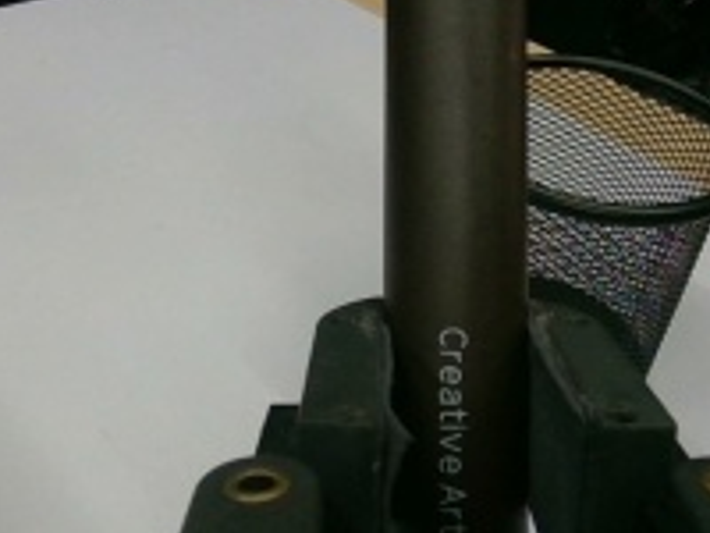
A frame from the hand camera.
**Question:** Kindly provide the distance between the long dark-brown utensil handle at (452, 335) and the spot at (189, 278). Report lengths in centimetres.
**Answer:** 24.5 cm

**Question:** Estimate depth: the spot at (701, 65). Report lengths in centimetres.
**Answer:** 192.0 cm

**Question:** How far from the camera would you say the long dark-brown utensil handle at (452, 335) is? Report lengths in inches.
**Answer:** 3.1 in

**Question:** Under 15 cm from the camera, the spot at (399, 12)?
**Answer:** Yes

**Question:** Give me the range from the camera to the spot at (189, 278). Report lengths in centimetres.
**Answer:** 31.2 cm

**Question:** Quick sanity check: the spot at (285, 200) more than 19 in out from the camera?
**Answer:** No

